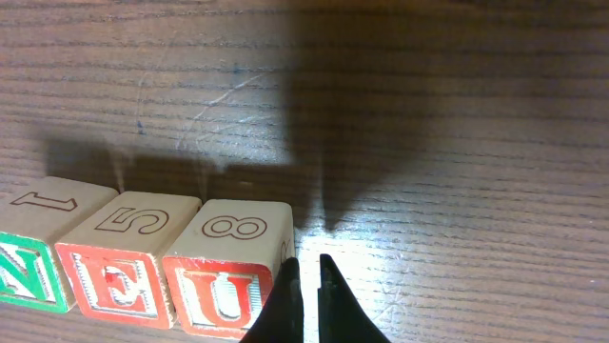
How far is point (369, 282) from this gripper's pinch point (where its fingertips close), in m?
0.031

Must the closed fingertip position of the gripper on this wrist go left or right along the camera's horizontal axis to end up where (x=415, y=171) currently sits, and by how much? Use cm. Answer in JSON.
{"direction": "right", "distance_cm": 3.4}

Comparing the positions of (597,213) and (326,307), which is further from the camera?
(597,213)

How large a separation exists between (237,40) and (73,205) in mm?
74

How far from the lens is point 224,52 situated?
8.6 cm

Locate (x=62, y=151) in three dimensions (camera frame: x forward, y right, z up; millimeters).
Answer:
(107, -84, 7)

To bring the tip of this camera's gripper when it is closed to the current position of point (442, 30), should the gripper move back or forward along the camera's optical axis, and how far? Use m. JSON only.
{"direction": "back", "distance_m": 0.018}

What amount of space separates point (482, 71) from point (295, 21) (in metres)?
0.050

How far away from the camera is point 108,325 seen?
0.146m

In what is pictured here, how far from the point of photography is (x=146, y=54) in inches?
3.51

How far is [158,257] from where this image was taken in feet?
0.272

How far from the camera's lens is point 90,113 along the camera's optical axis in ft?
0.327

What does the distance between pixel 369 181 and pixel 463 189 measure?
2.8 centimetres

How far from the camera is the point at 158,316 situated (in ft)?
0.297

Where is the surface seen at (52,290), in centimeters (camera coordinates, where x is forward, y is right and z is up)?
(9.1, -7.4, -3.6)

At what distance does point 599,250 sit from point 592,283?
0.045 ft

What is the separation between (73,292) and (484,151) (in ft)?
0.418

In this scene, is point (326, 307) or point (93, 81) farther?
point (93, 81)

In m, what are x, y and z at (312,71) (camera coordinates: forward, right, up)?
(0.085, 0.003, 0.027)

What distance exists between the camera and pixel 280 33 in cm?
8.2

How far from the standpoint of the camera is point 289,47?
0.083 metres

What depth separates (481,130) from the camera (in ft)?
0.279

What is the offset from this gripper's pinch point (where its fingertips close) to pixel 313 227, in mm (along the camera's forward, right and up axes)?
(11, 4, 15)
